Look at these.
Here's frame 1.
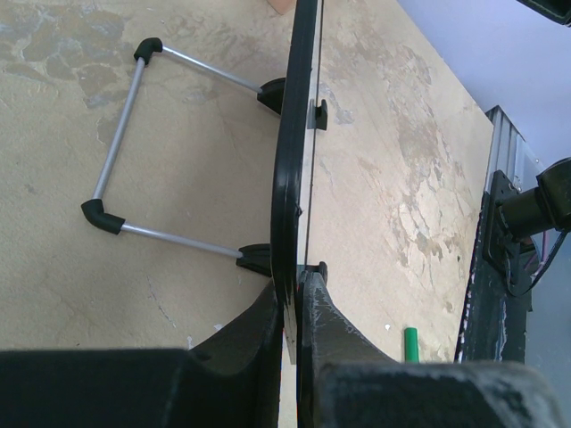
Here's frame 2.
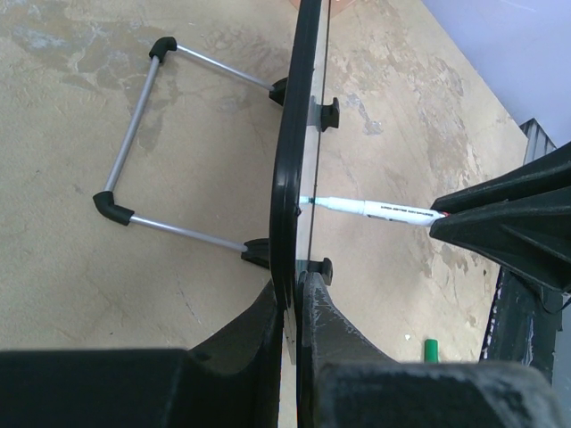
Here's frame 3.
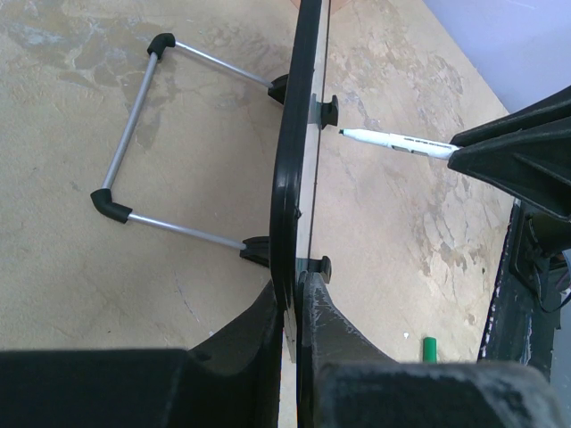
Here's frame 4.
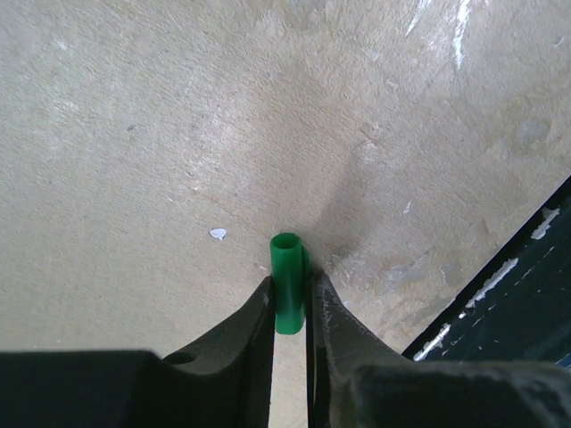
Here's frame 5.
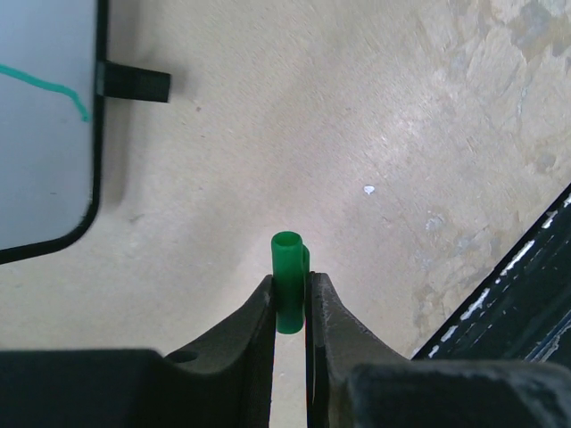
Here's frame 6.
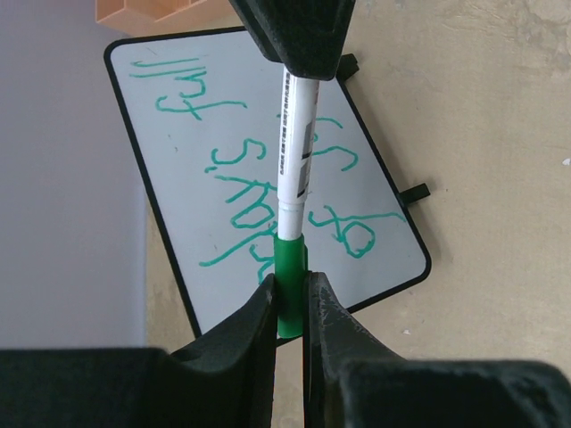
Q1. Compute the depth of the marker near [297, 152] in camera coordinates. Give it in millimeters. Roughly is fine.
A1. The marker near [297, 152] sits about 114 millimeters away.

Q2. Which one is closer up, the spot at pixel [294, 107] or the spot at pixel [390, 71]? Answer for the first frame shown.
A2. The spot at pixel [294, 107], by the look of it.

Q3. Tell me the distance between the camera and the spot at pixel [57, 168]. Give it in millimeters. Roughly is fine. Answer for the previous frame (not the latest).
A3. It's roughly 160 millimeters from the lens.

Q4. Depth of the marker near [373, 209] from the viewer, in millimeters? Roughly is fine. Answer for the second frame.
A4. The marker near [373, 209] sits about 219 millimeters away.

